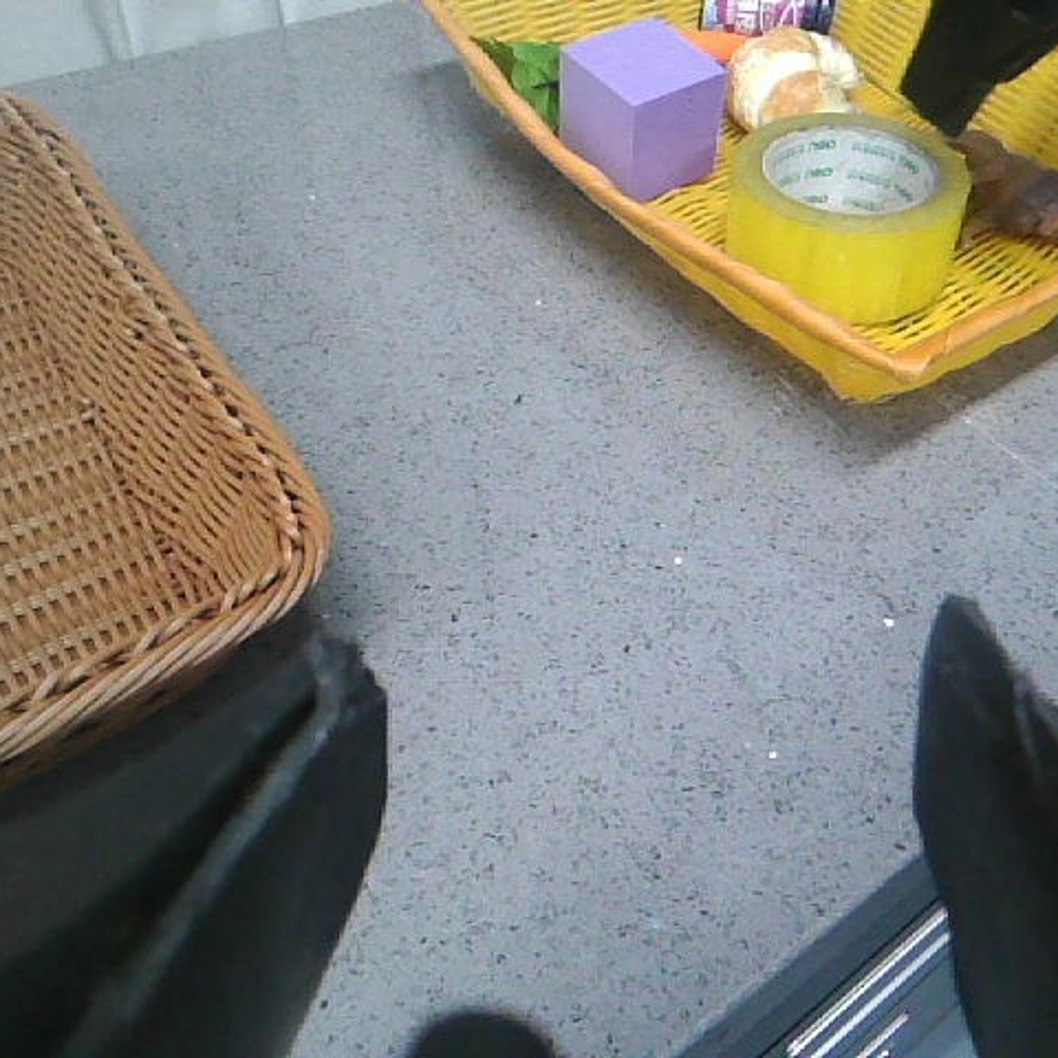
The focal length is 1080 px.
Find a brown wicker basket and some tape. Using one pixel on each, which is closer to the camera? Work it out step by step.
Brown wicker basket: pixel (148, 519), depth: about 38.5 cm
Tape: pixel (878, 225), depth: about 46.9 cm
Comparison: 38.5 < 46.9
Answer: brown wicker basket
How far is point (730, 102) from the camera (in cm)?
60.8
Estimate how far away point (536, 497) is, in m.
0.425
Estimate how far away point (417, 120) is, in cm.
62.3
